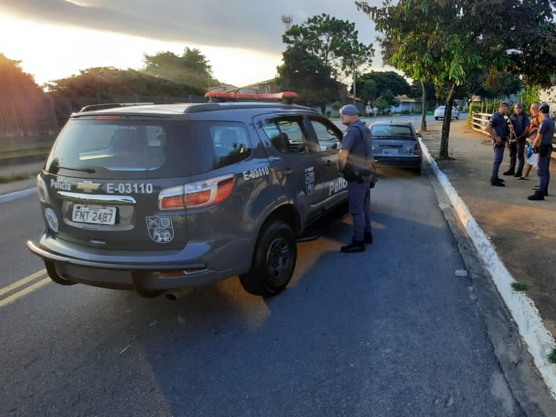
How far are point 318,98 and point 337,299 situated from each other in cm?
5543

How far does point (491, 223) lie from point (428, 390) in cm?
402

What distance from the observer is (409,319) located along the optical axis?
3544 mm

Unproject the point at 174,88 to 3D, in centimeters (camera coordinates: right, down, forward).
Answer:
(-771, -899, 3199)

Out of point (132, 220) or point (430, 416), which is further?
point (132, 220)

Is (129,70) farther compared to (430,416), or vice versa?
(129,70)

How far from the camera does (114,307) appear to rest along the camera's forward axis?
3988 mm

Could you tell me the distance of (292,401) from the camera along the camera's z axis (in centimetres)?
264

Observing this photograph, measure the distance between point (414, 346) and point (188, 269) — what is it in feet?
5.96

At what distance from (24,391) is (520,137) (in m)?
9.45

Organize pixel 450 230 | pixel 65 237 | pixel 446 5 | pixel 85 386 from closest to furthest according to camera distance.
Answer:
pixel 85 386
pixel 65 237
pixel 450 230
pixel 446 5

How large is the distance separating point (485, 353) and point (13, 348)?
3.57 metres

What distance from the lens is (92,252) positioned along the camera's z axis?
333 cm

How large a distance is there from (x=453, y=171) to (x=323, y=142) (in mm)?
6663

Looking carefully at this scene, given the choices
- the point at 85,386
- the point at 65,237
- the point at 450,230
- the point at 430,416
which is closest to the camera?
the point at 430,416

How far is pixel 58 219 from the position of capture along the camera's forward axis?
356 centimetres

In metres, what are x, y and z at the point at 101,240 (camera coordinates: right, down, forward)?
(-1.34, 0.24, 3.31)

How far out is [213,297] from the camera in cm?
410

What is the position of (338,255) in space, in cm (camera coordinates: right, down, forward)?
(76, 58, 518)

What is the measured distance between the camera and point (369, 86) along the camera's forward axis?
6319 centimetres

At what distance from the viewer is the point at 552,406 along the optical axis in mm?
2454

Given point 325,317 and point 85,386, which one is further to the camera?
point 325,317

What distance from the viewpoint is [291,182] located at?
421 cm
